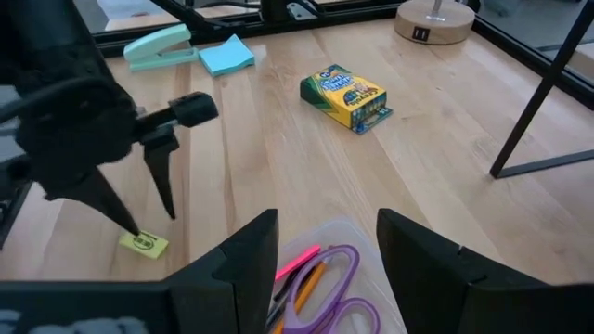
Is the orange pencil seen at x=306, y=290 less than 300 mm away from the gripper tips or not? (yes/no) Answer: yes
What translation, sideways and vertical only, points the jaws at the pink pen? (Unit: mm) Number only. Count right and down as positive. Answer: [-1, 104]
Looking down the gripper's axis, how far ahead of the tips is the pink pen? (Unit: mm) Number only. Answer: 122
What is the forward (approach-axis) distance from the jaw tips to the box seen at x=349, y=97? (Unit: mm) Number only. Answer: 303
